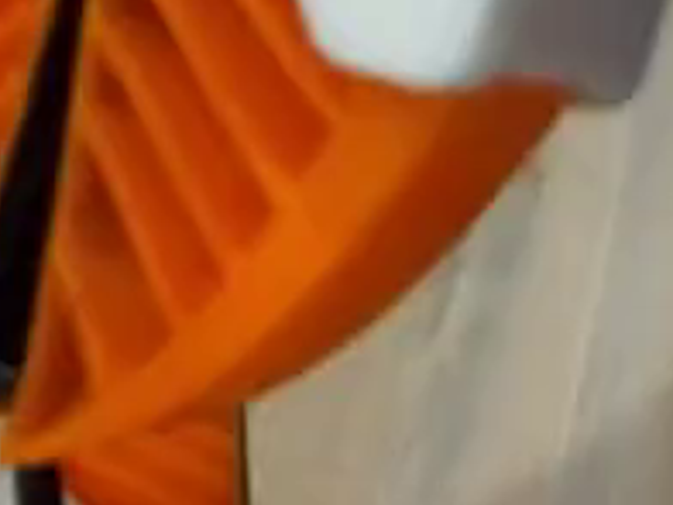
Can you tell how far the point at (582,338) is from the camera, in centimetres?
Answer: 48.5 centimetres or so.
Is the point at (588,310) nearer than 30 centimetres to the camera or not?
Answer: no
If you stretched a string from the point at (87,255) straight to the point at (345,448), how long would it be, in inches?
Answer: The distance is about 12.0 inches.
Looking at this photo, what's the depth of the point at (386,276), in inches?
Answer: Around 4.6 inches.
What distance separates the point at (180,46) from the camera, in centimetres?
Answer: The depth is 12.2 centimetres.
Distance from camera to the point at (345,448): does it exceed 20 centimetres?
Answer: yes
